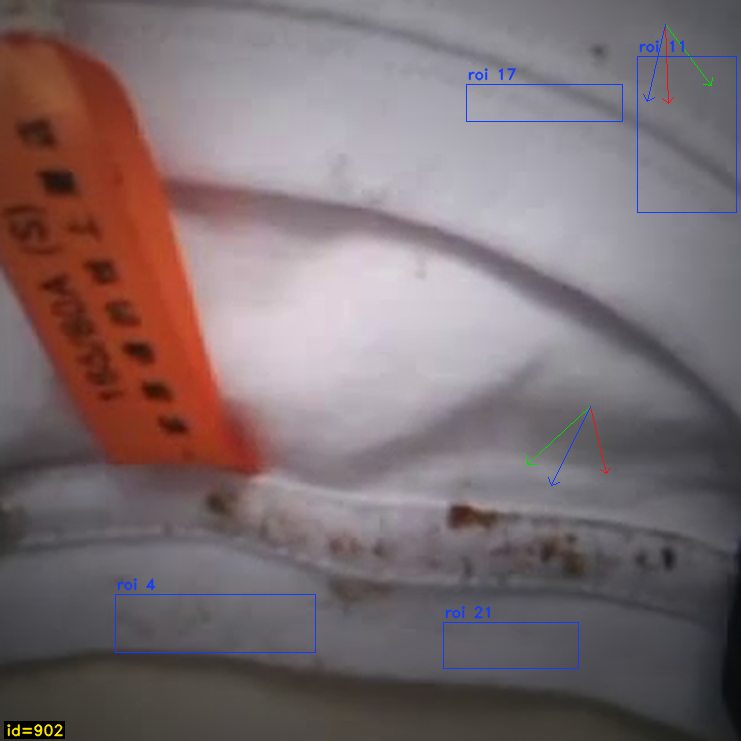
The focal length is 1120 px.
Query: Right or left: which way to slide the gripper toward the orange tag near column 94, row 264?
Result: Left
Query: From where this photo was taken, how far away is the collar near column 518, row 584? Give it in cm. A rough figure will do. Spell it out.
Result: Thirteen centimetres
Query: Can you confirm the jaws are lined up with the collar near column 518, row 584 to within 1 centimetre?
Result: Nope
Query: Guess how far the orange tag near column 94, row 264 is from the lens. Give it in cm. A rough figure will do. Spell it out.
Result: Eleven centimetres
